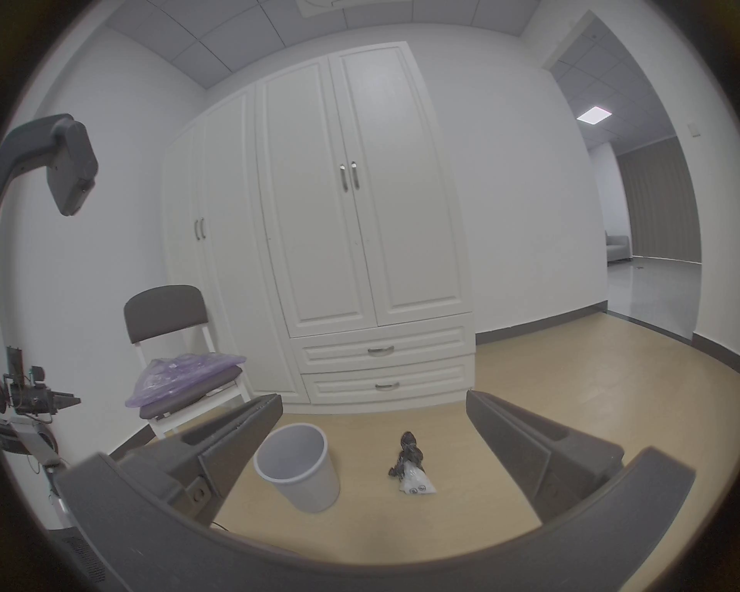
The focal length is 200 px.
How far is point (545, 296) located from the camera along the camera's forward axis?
1.224m

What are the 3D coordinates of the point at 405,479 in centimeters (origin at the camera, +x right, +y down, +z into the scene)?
(10.8, 56.0, 47.6)

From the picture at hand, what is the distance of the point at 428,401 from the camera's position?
855 mm

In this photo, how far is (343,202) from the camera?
0.723 meters

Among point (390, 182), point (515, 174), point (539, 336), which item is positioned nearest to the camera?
point (390, 182)

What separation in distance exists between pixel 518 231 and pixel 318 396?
5.326ft

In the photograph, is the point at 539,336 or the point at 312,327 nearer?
the point at 312,327

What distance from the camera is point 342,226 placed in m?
0.742

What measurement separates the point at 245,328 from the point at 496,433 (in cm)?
104.4

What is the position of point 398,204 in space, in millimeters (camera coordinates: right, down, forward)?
(107, -347, 707)

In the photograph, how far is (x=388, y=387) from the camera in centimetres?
84.9

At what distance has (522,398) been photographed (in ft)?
2.388

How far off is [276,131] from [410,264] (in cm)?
83.4

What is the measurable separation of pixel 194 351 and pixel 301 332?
785 mm

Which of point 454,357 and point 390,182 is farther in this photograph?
point 454,357

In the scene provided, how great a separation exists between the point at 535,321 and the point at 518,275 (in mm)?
412

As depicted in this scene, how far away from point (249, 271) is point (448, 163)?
944mm

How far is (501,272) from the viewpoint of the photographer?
4.054 feet

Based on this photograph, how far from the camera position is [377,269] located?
76.2 centimetres

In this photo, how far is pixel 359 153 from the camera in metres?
0.678

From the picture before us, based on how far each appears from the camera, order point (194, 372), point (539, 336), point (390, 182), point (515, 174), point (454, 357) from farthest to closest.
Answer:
point (539, 336)
point (515, 174)
point (454, 357)
point (390, 182)
point (194, 372)

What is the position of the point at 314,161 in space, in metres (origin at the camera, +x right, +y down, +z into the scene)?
(-0.225, -0.546, 0.698)
